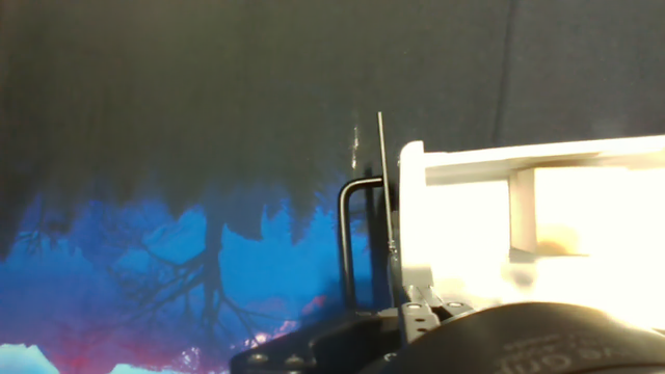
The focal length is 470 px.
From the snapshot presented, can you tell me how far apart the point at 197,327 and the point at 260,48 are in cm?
25.0

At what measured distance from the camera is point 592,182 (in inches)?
10.07

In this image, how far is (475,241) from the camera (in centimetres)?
30.5

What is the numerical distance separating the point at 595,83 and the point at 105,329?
475 mm

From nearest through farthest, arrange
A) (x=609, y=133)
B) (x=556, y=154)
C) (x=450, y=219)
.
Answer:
(x=556, y=154)
(x=450, y=219)
(x=609, y=133)

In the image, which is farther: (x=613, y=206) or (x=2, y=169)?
(x=2, y=169)

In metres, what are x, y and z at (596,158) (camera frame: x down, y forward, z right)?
(-0.016, 0.248, 0.135)

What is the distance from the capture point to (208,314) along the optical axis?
1.342ft

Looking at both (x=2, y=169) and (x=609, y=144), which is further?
(x=2, y=169)

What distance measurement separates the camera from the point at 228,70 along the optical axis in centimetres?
41.5

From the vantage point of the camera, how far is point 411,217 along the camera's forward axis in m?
0.208

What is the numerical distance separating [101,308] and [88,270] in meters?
0.034

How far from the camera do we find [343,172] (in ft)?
1.348

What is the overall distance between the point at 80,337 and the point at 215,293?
0.124 m

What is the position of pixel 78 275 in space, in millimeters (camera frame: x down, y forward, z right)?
(76, 414, -229)

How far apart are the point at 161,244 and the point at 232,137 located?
11.2cm

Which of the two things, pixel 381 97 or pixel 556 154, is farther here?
pixel 381 97

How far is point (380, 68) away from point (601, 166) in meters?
0.210

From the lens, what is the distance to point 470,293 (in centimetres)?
29.0

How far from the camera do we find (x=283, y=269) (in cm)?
40.9

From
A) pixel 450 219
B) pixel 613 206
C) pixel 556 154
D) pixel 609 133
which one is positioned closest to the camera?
pixel 556 154

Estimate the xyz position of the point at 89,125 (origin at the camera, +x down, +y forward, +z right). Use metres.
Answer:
(-0.056, 0.419, -0.221)

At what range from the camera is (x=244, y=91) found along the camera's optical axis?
0.415m
